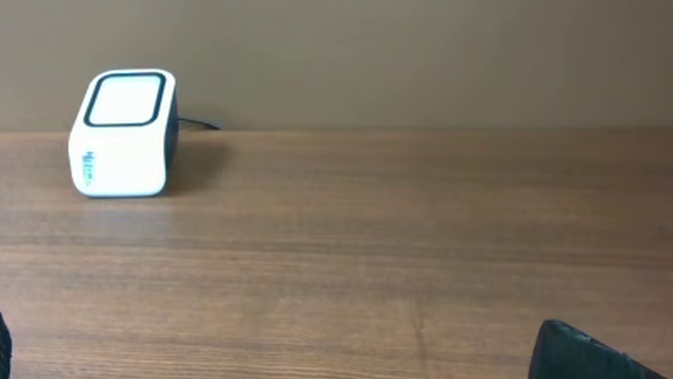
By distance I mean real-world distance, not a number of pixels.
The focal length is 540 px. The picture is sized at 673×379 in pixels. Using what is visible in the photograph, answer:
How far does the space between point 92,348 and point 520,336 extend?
0.878 feet

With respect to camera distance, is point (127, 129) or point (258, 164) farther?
point (258, 164)

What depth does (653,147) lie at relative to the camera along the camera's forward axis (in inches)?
23.60

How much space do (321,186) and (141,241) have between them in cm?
17.3

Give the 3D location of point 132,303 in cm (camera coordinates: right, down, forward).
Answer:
(-14.2, 7.9, 37.0)

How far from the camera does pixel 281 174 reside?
0.533 metres

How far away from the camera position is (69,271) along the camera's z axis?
1.300 ft

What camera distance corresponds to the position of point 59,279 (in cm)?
38.8

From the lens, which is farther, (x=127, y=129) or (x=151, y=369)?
(x=127, y=129)

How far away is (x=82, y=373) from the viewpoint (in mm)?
316

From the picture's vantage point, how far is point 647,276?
0.416 metres

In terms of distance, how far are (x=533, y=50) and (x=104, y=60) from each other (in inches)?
18.51

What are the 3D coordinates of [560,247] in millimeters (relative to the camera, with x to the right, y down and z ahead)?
(169, 44, 443)

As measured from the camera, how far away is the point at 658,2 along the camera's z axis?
0.570 metres

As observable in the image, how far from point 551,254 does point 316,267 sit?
0.583 feet

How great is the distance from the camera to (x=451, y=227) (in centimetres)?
46.0

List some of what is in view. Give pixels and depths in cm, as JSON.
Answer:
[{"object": "white barcode scanner", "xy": [127, 136], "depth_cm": 46.9}]

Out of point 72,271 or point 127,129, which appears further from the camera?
point 127,129
